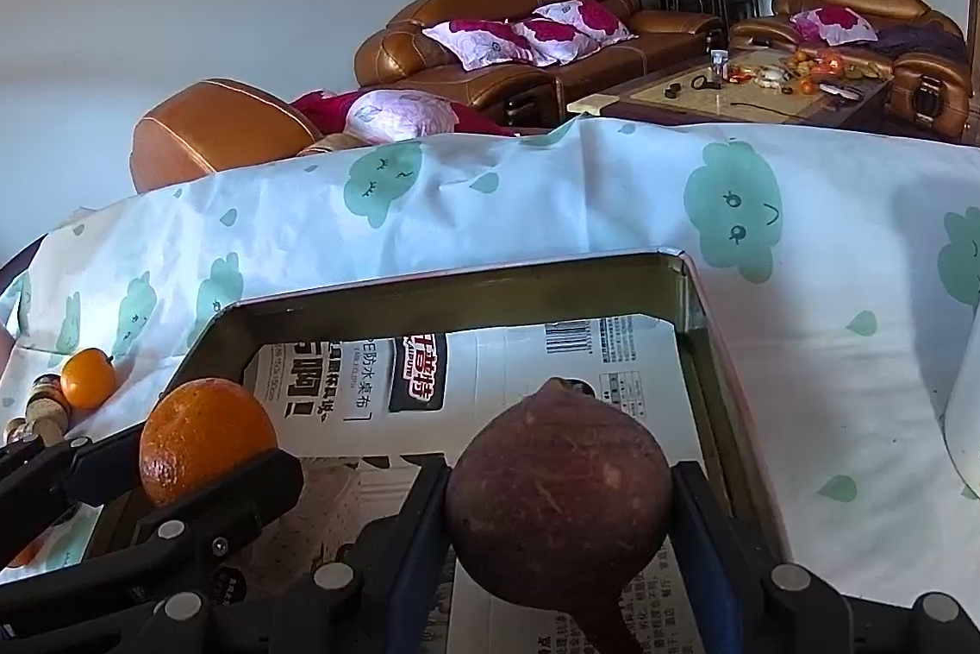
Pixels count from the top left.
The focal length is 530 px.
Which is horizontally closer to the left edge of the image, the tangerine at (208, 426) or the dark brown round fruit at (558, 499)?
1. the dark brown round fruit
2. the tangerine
2

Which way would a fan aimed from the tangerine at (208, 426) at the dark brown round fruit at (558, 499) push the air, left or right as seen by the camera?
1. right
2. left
1

